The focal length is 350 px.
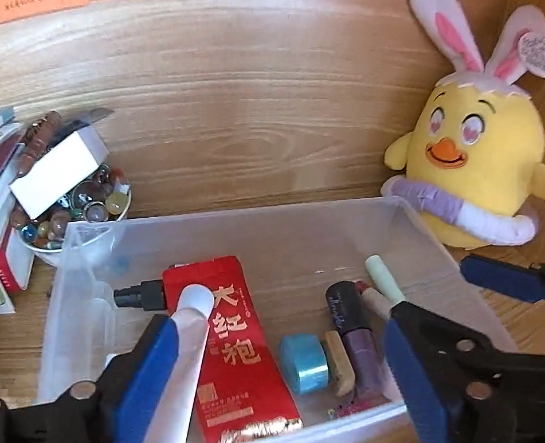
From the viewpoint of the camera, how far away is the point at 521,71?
0.868 ft

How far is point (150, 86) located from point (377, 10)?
0.226 meters

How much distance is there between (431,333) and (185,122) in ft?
0.922

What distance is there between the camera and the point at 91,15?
0.731ft

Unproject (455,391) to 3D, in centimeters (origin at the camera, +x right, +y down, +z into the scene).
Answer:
(4.2, 3.9, 6.7)

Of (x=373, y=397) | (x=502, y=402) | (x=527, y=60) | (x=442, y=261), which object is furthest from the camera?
(x=527, y=60)

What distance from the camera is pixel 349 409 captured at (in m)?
0.199

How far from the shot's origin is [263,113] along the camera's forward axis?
32.9cm

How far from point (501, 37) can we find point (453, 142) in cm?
14.8

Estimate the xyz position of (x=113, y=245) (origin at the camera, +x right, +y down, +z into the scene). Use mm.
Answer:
(-112, 16, 228)

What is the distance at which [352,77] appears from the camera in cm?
32.9

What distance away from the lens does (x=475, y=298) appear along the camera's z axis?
195mm

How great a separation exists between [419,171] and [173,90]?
24.3cm

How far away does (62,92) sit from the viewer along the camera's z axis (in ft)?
0.831

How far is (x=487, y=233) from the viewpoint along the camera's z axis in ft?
0.846

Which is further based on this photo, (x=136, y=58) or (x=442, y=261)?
(x=136, y=58)

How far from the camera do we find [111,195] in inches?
10.47

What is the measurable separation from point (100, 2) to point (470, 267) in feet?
1.083

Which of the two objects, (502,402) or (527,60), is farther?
(527,60)

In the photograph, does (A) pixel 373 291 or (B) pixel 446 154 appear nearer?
(A) pixel 373 291

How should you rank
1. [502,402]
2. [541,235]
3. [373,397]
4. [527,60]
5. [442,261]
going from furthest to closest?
[541,235] → [527,60] → [442,261] → [373,397] → [502,402]

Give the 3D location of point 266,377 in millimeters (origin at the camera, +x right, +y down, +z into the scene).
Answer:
(-4, 89, 188)

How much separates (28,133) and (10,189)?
2.29 inches
